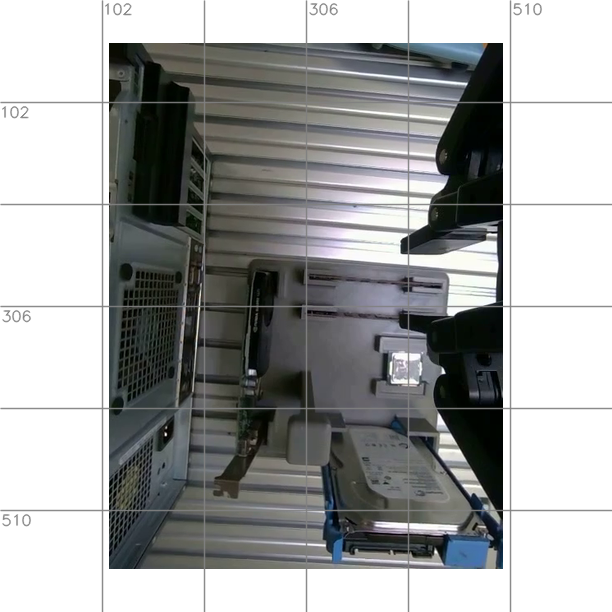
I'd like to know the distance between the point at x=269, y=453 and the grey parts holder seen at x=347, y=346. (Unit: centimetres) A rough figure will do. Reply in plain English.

About 15 centimetres, straight-line.

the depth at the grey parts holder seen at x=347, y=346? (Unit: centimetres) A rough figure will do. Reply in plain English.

The camera is 35 centimetres from the grey parts holder seen at x=347, y=346.

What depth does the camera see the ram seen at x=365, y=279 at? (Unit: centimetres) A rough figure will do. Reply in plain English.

The camera is 34 centimetres from the ram seen at x=365, y=279.

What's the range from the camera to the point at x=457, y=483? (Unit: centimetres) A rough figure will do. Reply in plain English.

26 centimetres from the camera.

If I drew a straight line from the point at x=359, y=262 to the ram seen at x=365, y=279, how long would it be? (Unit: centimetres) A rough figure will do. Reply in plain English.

I'd say 2 centimetres.

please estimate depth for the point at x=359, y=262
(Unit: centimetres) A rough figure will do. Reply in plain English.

Around 35 centimetres.

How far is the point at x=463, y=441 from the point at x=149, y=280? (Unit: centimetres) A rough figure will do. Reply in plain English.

It comes to 21 centimetres.

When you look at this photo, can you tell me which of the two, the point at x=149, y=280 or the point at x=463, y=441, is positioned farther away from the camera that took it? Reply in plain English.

The point at x=149, y=280 lies farther out.

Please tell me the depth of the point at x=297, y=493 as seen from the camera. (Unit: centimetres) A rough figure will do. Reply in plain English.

Close to 36 centimetres.

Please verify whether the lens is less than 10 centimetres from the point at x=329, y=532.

no

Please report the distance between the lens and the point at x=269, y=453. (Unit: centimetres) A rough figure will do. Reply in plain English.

36 centimetres, roughly.

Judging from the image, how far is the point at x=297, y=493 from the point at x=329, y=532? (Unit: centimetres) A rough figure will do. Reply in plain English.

Roughly 17 centimetres.

